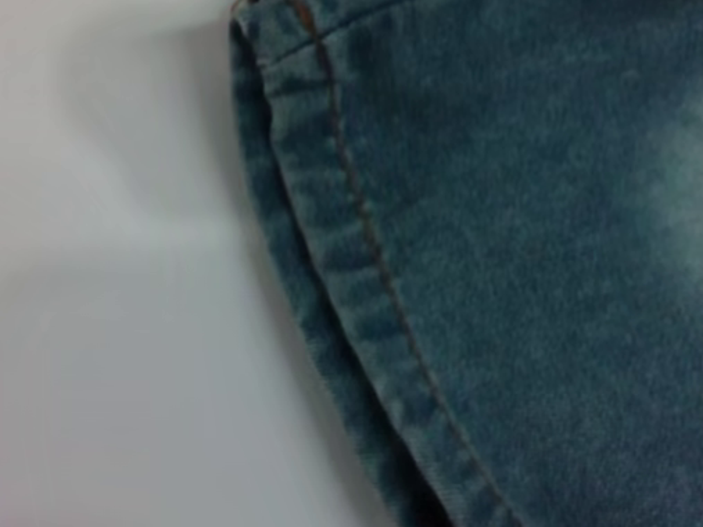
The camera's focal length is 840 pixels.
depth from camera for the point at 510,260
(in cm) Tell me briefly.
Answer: From the viewpoint of this photo, the point at 510,260 is 21.8 centimetres away.
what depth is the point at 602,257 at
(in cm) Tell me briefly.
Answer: From the lens, the point at 602,257 is about 22.3 centimetres away.
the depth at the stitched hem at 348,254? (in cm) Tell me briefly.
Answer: The distance from the camera to the stitched hem at 348,254 is 21.2 centimetres.
